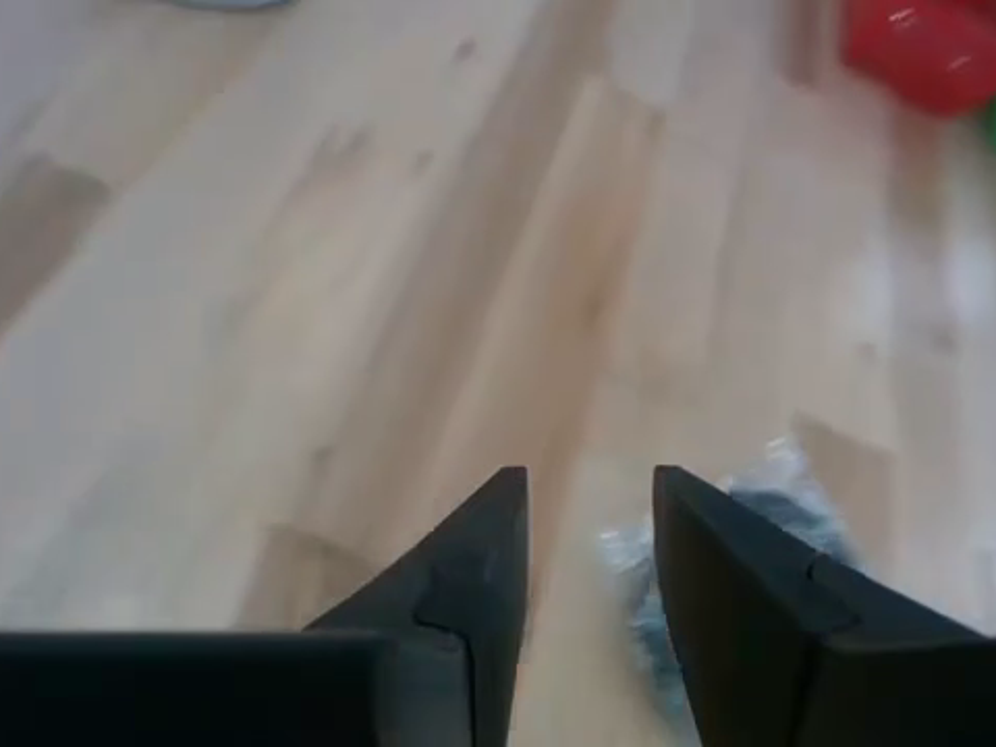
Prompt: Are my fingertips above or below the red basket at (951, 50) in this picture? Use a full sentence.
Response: The fingertips appear below the red basket at (951, 50) in the picture.

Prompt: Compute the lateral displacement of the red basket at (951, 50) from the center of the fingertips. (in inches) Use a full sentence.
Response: Laterally, the red basket at (951, 50) lies away from the gripper tips by 9.3 inches to the right.

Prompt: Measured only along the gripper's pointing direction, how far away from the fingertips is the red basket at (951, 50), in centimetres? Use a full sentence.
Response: The forward offset of the red basket at (951, 50) from the gripper's fingertips along the gripper's pointing direction is 34.5 centimetres.

